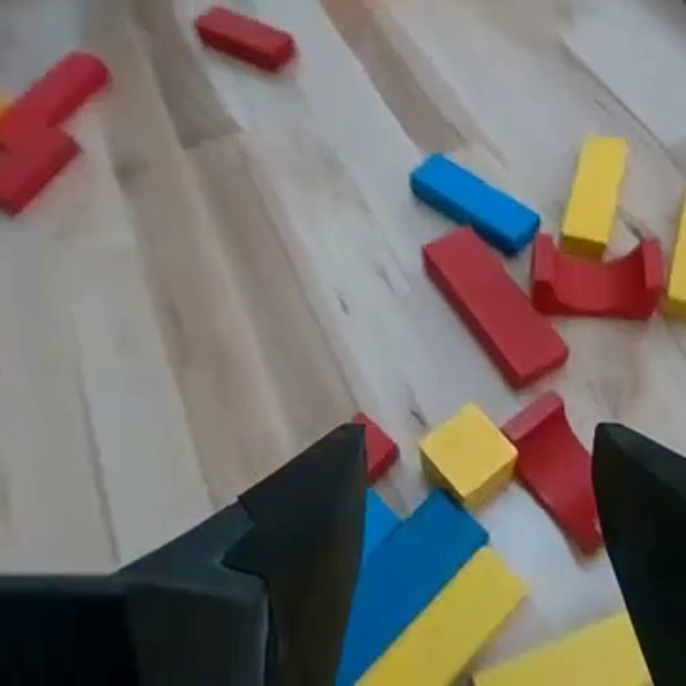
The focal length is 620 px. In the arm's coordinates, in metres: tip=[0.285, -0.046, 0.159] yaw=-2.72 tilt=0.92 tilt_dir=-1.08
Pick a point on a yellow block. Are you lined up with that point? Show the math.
Yellow block: pixel (605, 153)
Spot straight below the gripper: (484, 600)
Offset right in the picture ~ 0.078 m
Offset up in the picture ~ 0.233 m
Picture right, in the arm's axes = (cos(yaw), sin(yaw)) = (cos(-2.72), sin(-2.72)) = (-0.912, -0.409)
Picture up, in the arm's axes = (-sin(yaw), cos(yaw)) = (0.409, -0.912)
Move = offset right * picture right + offset up * picture up = 0.078 * (-0.912, -0.409) + 0.233 * (0.409, -0.912) = (0.024, -0.244) m
Target = tip + move = (0.285, -0.046) + (0.024, -0.244) = (0.309, -0.290) m
Length of the move = sqrt(0.024**2 + (-0.244)**2) = 0.245 m
Lined up (within 0.02 m)? 0.245 >= 0.02, so no
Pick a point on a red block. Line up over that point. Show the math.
Red block: pixel (519, 340)
Spot straight below the gripper: (484, 600)
Offset right in the picture ~ 0.021 m
Offset up in the picture ~ 0.115 m
Picture right, in the arm's axes = (cos(yaw), sin(yaw)) = (cos(-2.72), sin(-2.72)) = (-0.912, -0.409)
Picture up, in the arm's axes = (-sin(yaw), cos(yaw)) = (0.409, -0.912)
Move = offset right * picture right + offset up * picture up = 0.021 * (-0.912, -0.409) + 0.115 * (0.409, -0.912) = (0.028, -0.113) m
Target = tip + move = (0.285, -0.046) + (0.028, -0.113) = (0.313, -0.159) m
Length of the move = sqrt(0.028**2 + (-0.113)**2) = 0.116 m
Lined up before moving (within 0.02 m)? 0.116 >= 0.02, so no
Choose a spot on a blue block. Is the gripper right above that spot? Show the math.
Blue block: pixel (477, 206)
Spot straight below the gripper: (484, 600)
Offset right in the picture ~ 0.006 m
Offset up in the picture ~ 0.198 m
Picture right, in the arm's axes = (cos(yaw), sin(yaw)) = (cos(-2.72), sin(-2.72)) = (-0.912, -0.409)
Picture up, in the arm's axes = (-sin(yaw), cos(yaw)) = (0.409, -0.912)
Move = offset right * picture right + offset up * picture up = 0.006 * (-0.912, -0.409) + 0.198 * (0.409, -0.912) = (0.076, -0.183) m
Target = tip + move = (0.285, -0.046) + (0.076, -0.183) = (0.361, -0.229) m
Length of the move = sqrt(0.076**2 + (-0.183)**2) = 0.198 m
Lined up (within 0.02 m)? 0.198 >= 0.02, so no
